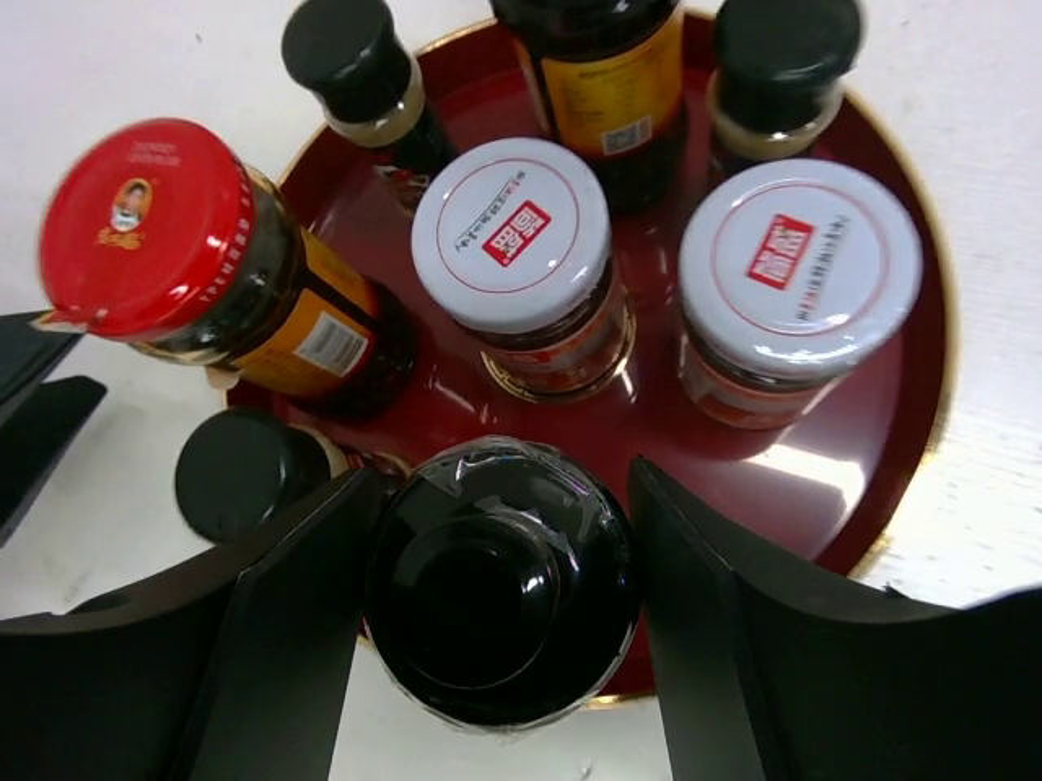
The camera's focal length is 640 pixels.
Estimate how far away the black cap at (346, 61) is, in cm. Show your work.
Actual span: about 4.4 cm
Opposite edges: (284, 61), (411, 61)
Span in the image = 411 - 284 = 127 px
Distance = focal length * actual span / span in the image = 640 * 4.4 / 127 = 22.2 cm
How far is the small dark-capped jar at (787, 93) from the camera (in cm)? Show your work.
Actual span: about 4.0 cm
Opposite edges: (707, 93), (842, 93)
Span in the image = 842 - 707 = 135 px
Distance = focal length * actual span / span in the image = 640 * 4.0 / 135 = 19.0 cm
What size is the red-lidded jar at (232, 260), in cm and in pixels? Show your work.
Actual span: about 13.0 cm
Opposite edges: (50, 205), (404, 312)
Span in the image = sqrt((404 - 50)^2 + (312 - 205)^2) = 370 px
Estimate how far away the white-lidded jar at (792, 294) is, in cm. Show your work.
Actual span: about 6.0 cm
Opposite edges: (681, 294), (917, 294)
Span in the image = 917 - 681 = 236 px
Distance = focal length * actual span / span in the image = 640 * 6.0 / 236 = 16.3 cm
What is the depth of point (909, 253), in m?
0.17
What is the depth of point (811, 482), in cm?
24.6
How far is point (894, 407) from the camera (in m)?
0.24
